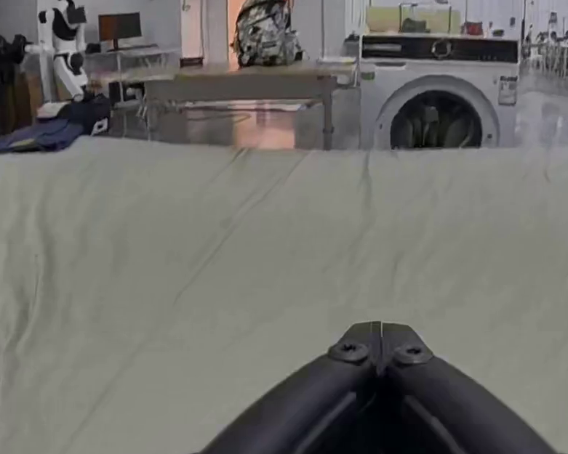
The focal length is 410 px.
| the surface at (70, 113) distance from viewpoint (cm) | 346.1 |
| the surface at (449, 232) depth from viewpoint (cm) | 55.0 |
| closer to camera (the surface at (130, 400) vs the surface at (404, 242)) | surface at (130, 400) |
| foreground pick, the surface at (476, 293) vs the surface at (124, 386) | surface at (124, 386) |
| camera range to the surface at (194, 171) (cm) | 88.0 |
